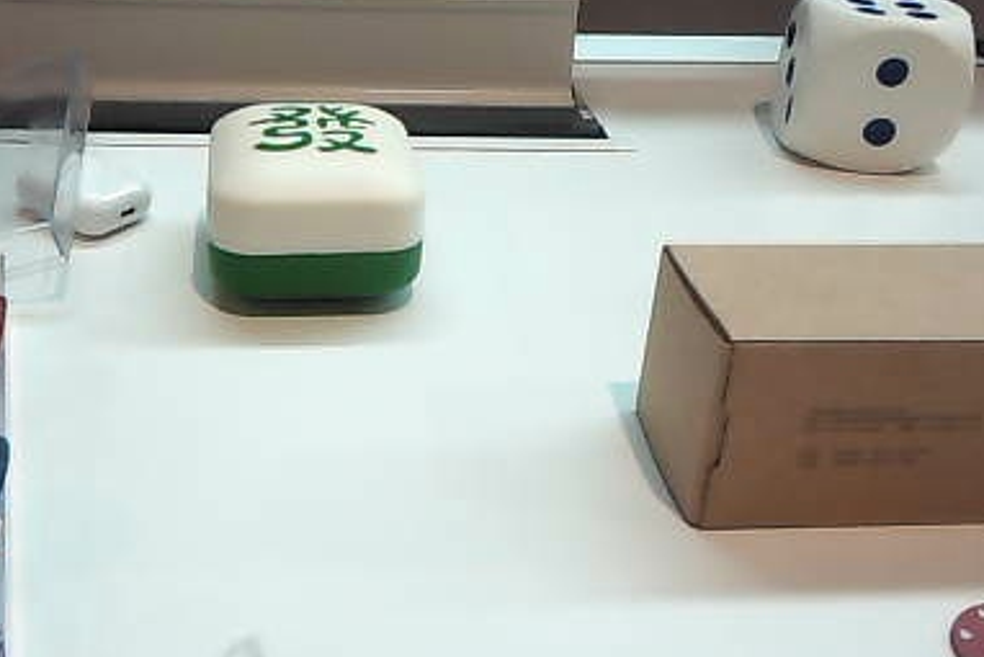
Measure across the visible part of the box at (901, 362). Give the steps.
Physical size ≈ 9.0 cm
Edge pixels: (901, 247), (902, 525)
Size in pixels = sqrt((902 - 901)^2 + (525 - 247)^2) = 278 px
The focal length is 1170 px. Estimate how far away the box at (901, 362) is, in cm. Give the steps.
Depth = focal length * physical size / size in pixels = 1170 * 9.0 / 278 = 37.9 cm
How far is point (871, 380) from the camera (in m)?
0.344
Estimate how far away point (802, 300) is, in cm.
35.8
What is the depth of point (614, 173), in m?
0.610
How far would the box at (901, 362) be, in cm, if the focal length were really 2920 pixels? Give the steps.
Depth = focal length * physical size / size in pixels = 2920 * 9.0 / 278 = 94.5 cm
